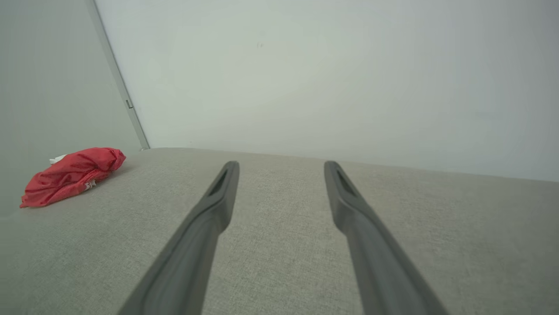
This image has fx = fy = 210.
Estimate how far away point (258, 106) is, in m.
0.670
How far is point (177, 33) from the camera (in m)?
0.674
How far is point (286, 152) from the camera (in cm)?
69.4
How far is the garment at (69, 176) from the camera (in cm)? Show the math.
Physical size ≈ 7.9 cm
Edge pixels: (60, 159), (79, 194)
Size in pixels = √((79 - 60)² + (194 - 159)²) = 40 px
Depth = focal length · physical size / size in pixels = 210 · 7.9 / 40 = 41.5 cm
